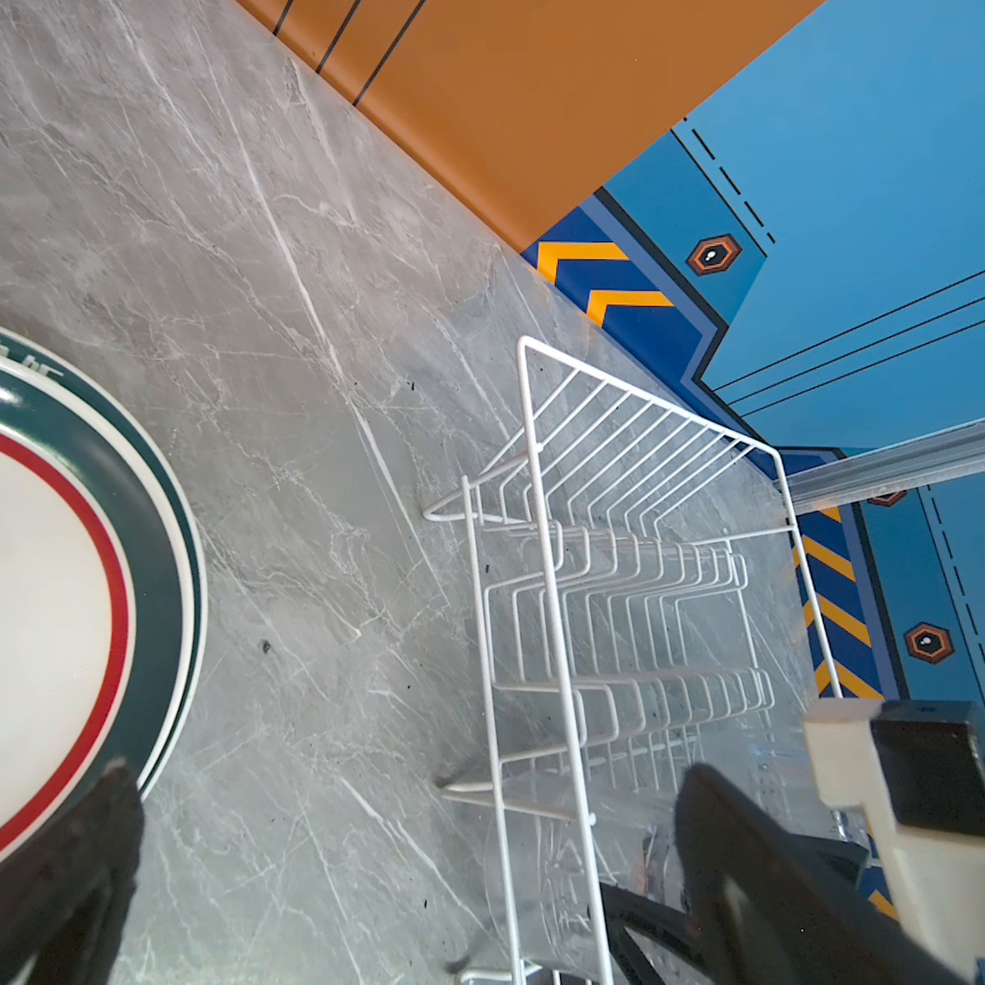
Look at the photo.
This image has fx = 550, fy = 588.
What is the depth gap between the gripper fingertips and the dish rack at x=584, y=510, along the approach direction only, in mm?
=> 348 millimetres
Is the dish rack at x=584, y=510 located on the left relative to the gripper in this image?
=> No
